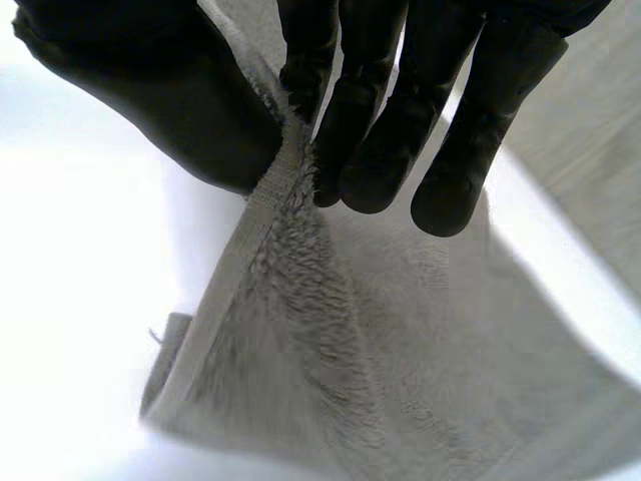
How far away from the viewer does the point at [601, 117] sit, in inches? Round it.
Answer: Roughly 21 in.
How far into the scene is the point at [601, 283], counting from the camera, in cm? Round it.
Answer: Roughly 50 cm.
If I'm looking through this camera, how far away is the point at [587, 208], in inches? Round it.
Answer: Roughly 22 in.
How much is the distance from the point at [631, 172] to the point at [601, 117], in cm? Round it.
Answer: Roughly 9 cm.
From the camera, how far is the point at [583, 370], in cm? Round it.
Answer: Roughly 36 cm.
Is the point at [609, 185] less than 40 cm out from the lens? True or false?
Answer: False.
